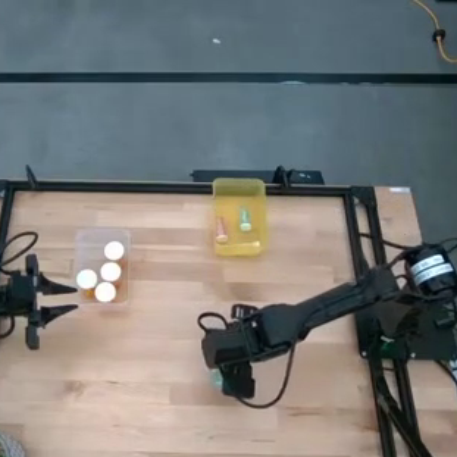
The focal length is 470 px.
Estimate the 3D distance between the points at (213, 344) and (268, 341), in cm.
9.2
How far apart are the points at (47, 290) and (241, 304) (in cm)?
38.9
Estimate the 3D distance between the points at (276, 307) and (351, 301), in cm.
12.0
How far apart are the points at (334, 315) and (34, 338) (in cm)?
51.6
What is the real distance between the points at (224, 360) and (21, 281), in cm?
38.4
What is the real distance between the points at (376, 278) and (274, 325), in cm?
17.4
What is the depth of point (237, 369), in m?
0.930
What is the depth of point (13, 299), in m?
0.822
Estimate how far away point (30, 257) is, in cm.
91.0
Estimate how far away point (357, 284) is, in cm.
69.4
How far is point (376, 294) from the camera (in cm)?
67.3
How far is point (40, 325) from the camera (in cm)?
89.0
